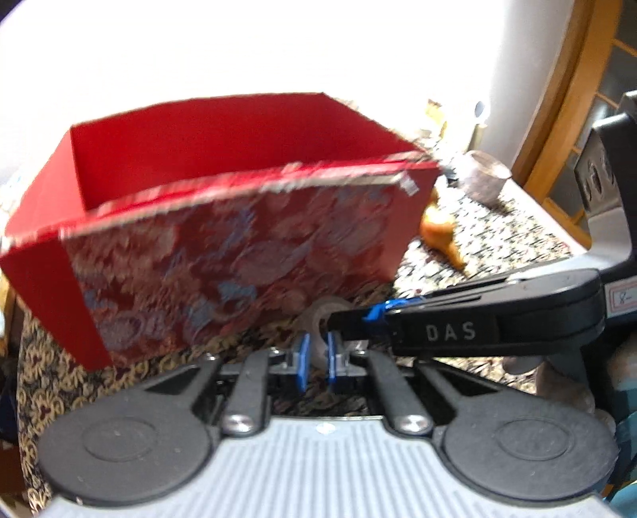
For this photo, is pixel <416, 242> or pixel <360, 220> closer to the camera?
pixel <360, 220>
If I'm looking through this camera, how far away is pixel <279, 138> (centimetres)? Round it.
32 cm
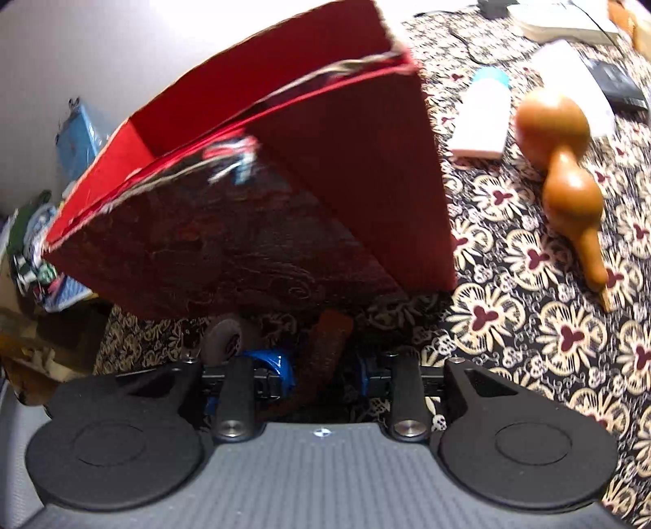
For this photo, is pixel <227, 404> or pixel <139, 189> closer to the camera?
pixel <227, 404>
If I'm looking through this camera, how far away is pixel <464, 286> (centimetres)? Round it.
16 cm
